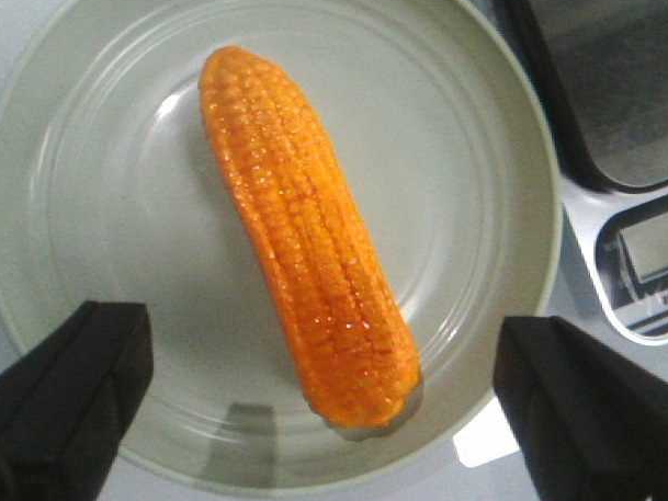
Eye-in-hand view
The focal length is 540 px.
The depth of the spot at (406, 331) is 18 centimetres.
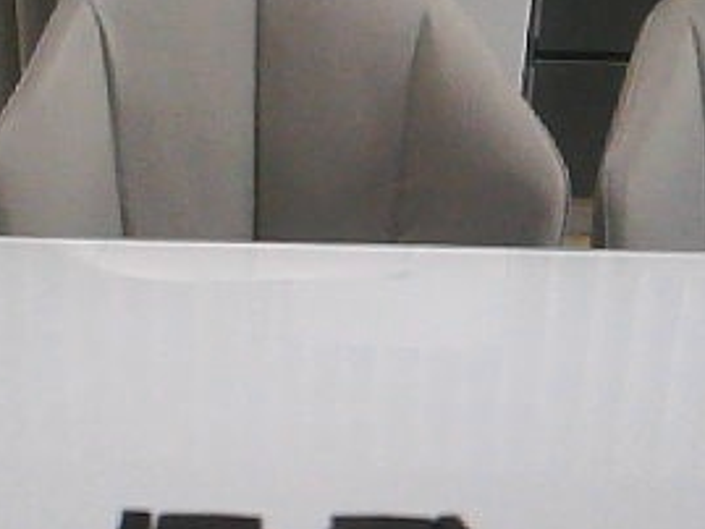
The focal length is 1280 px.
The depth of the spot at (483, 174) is 108 centimetres.
